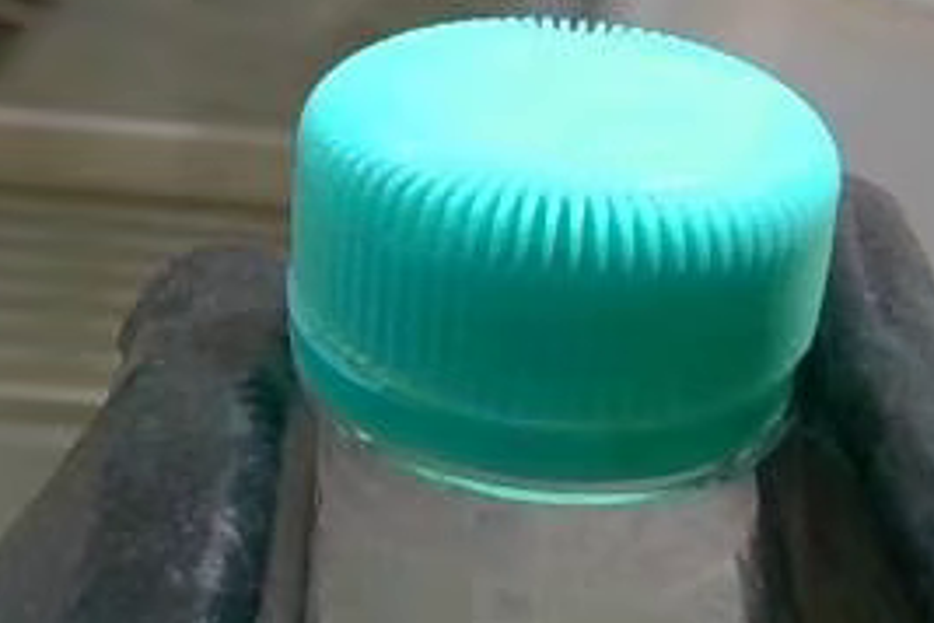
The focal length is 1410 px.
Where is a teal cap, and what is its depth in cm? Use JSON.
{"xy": [561, 225], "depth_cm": 6.6}
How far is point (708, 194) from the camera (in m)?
0.07
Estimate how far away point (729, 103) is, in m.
0.08
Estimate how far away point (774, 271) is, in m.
0.07
